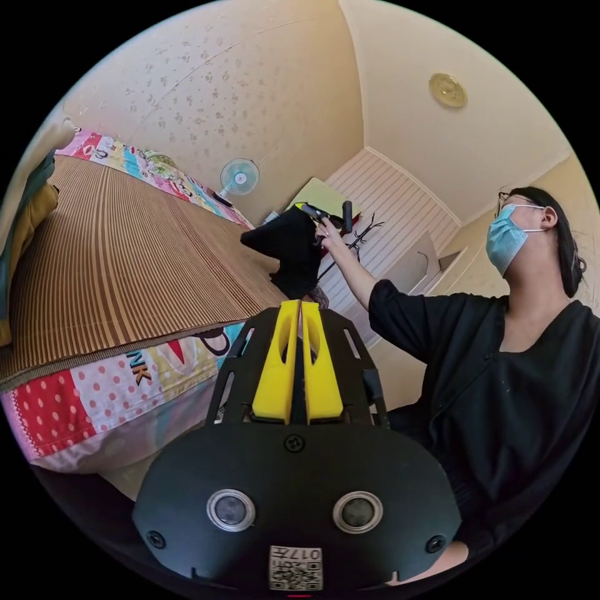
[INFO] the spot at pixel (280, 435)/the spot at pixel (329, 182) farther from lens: spot at pixel (329, 182)
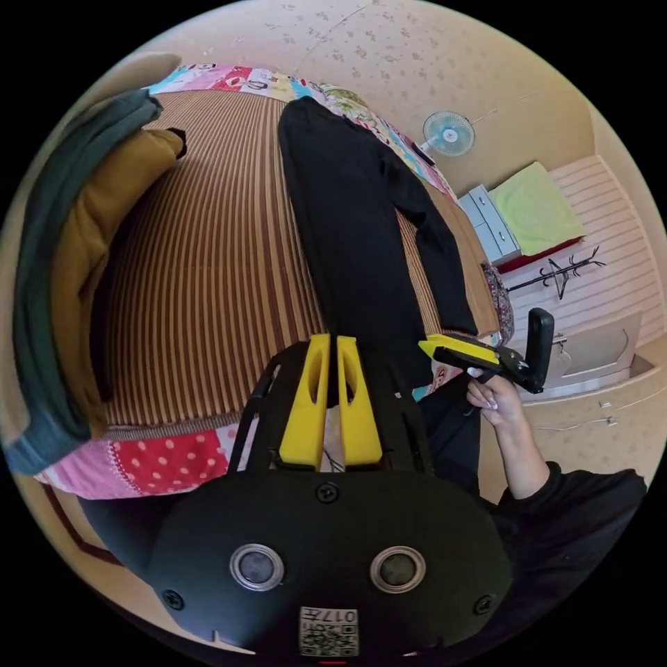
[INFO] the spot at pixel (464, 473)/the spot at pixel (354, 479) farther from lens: spot at pixel (464, 473)
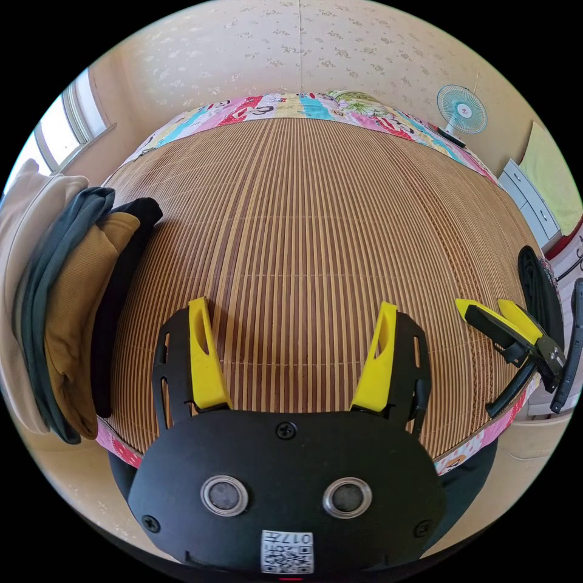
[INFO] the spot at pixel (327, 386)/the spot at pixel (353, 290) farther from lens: spot at pixel (353, 290)
